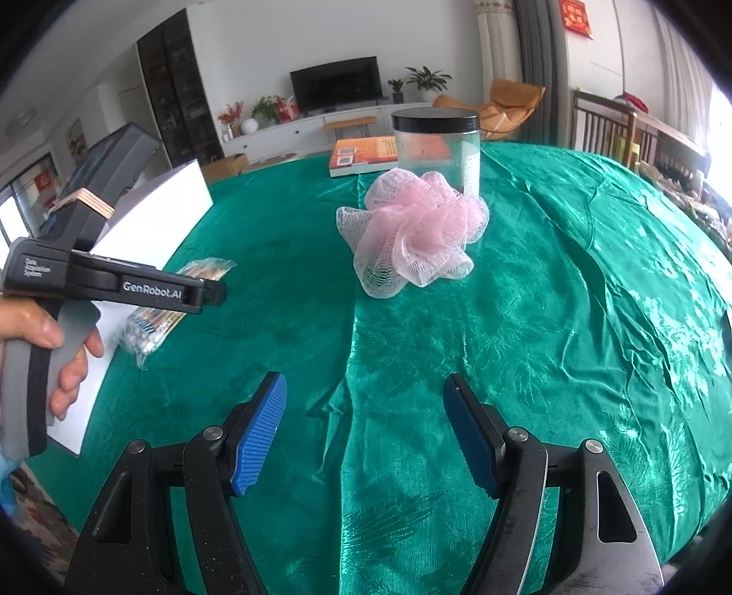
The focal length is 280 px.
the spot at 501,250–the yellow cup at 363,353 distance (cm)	not visible
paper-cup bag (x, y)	can't see any paper-cup bag
depth of the swab bag (cm)	20.8
